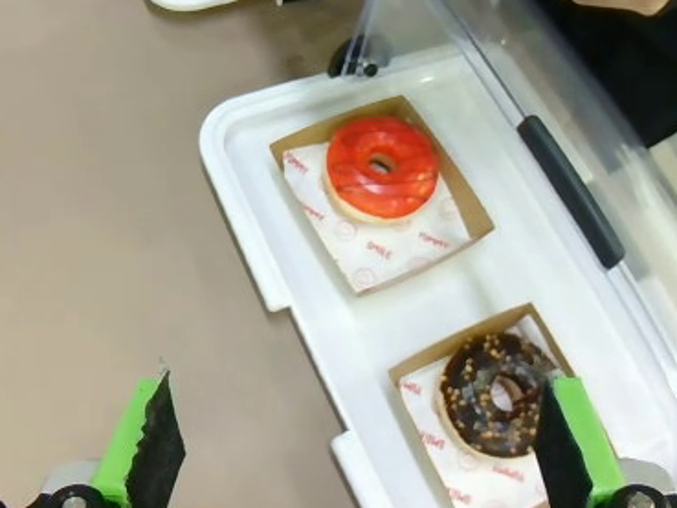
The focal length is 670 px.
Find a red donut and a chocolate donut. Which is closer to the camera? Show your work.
Red donut: at (382, 162), depth ≈ 52.3 cm
Chocolate donut: at (503, 360), depth ≈ 45.6 cm
Compare the depths: 45.6 < 52.3
Closer to the camera: chocolate donut
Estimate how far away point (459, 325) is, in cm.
49.5
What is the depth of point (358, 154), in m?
0.517
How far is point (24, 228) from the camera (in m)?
0.485
